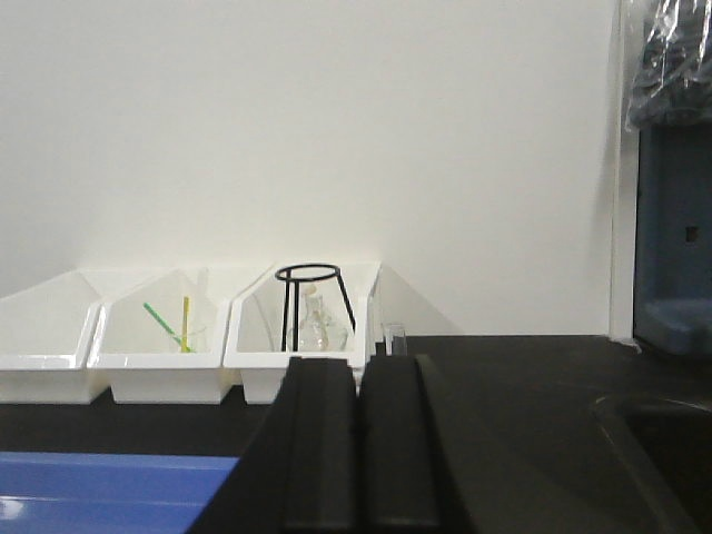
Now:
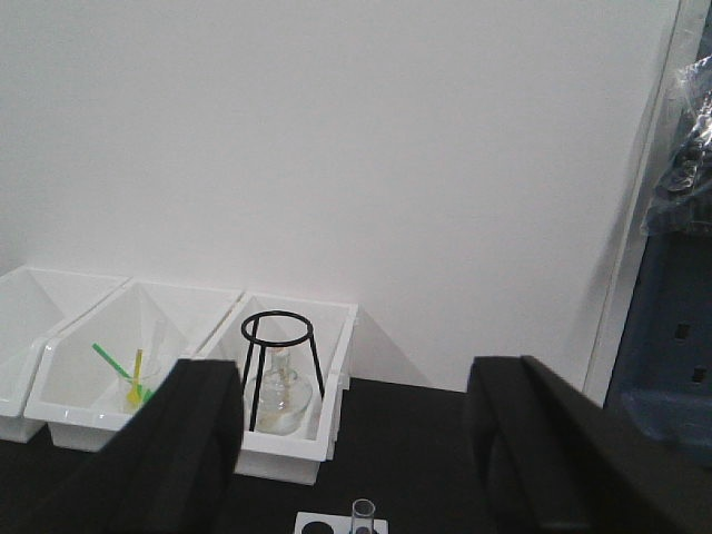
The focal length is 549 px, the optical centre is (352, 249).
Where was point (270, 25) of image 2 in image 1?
[272, 15]
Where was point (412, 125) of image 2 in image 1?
[406, 82]
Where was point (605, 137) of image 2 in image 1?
[581, 64]
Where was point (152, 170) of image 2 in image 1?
[183, 162]
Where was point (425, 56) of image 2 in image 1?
[408, 19]
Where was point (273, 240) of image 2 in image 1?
[295, 210]
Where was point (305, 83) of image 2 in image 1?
[307, 61]
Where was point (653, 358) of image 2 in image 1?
[669, 264]
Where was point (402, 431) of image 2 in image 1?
[437, 363]
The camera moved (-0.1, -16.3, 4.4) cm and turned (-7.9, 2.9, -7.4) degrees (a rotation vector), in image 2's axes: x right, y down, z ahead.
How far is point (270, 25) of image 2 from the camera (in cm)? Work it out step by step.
Match in image 1: (272, 15)
Lens distortion: small
Without the rotation = (272, 15) rotated by (7.9, -2.9, 7.4) degrees = (275, -94)
Shift in y = -94 − 25 = -119 px
Pixels from centre = -94 − 249 = -343 px
Depth = (focal length × move down − pixels from centre × move ahead) / shift = (549 × (-16.3) − (-343) × 4.4) / (-119) = (-8948.7 − (-1509.2)) / (-119) = -7439.5 / (-119) = 62.5 cm
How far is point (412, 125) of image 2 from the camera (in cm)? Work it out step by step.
Match in image 1: (406, 82)
Lens distortion: small
Without the rotation = (406, 82) rotated by (7.9, -2.9, 7.4) degrees = (407, 4)
Shift in y = 4 − 125 = -121 px
Pixels from centre = 4 − 249 = -245 px
Depth = (focal length × move down − pixels from centre × move ahead) / shift = (549 × (-16.3) − (-245) × 4.4) / (-121) = (-8948.7 − (-1078)) / (-121) = -7870.7 / (-121) = 65.0 cm
